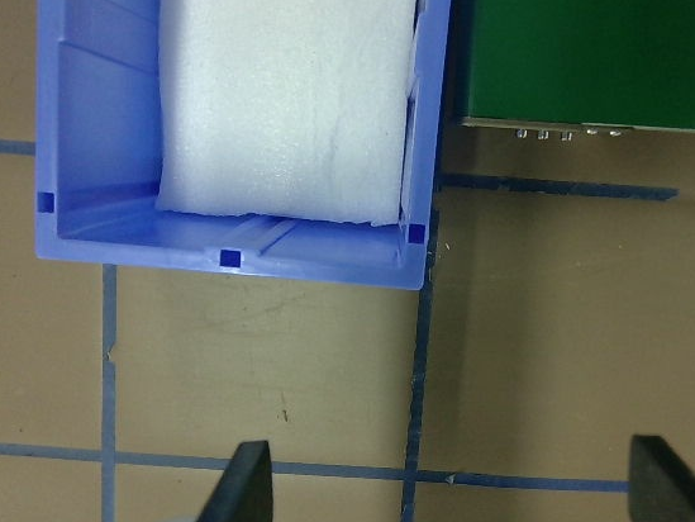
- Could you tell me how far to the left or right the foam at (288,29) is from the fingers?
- 8.9 centimetres to the left.
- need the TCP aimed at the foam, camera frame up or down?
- Up.
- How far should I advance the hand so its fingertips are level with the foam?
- About 25.1 centimetres.
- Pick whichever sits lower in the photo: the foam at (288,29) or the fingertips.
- The fingertips.
